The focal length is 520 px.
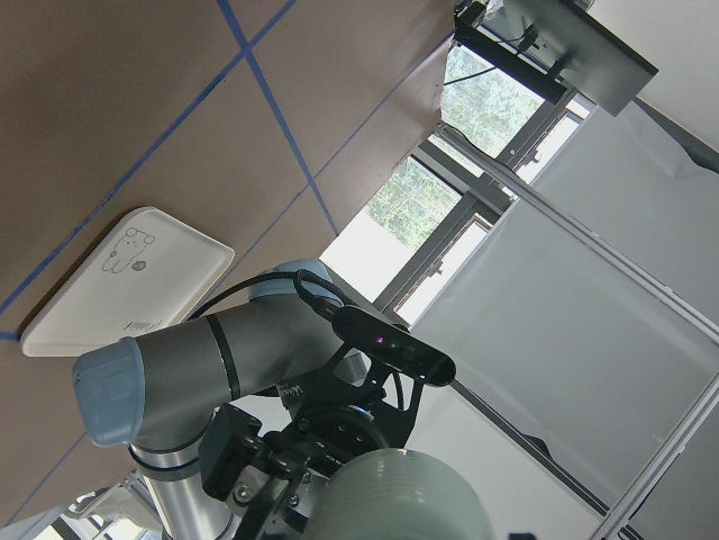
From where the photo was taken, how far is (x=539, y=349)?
8.591ft

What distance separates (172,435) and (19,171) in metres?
0.253

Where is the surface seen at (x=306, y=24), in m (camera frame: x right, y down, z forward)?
(-0.063, -0.290, 0.610)

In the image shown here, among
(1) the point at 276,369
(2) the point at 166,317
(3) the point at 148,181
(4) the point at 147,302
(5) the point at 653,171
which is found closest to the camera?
(1) the point at 276,369

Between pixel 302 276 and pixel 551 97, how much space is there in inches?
34.85

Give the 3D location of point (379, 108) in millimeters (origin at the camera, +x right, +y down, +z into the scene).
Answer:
(36, -303, 967)

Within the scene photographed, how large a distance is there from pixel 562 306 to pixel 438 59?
1.900 meters

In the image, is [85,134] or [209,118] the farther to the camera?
[209,118]

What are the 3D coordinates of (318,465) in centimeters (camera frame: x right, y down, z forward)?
(-2.6, 12.0, 32.6)

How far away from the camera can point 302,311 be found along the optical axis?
17.56 inches

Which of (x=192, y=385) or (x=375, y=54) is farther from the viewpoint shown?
(x=375, y=54)

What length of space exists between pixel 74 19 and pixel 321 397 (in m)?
0.328

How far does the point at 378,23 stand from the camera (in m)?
0.744

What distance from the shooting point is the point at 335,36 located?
0.678m

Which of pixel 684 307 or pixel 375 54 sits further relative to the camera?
pixel 684 307

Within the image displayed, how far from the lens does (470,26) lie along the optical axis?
110.0cm

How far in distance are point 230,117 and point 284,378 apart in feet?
1.117

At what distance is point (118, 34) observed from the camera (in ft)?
1.369

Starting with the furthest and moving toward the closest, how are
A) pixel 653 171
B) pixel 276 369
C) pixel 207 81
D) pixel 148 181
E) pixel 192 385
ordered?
1. pixel 653 171
2. pixel 148 181
3. pixel 207 81
4. pixel 276 369
5. pixel 192 385

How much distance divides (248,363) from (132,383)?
87 mm

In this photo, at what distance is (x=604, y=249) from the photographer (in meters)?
1.279

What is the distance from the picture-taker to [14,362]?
0.604 metres

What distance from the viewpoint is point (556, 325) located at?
2.617m
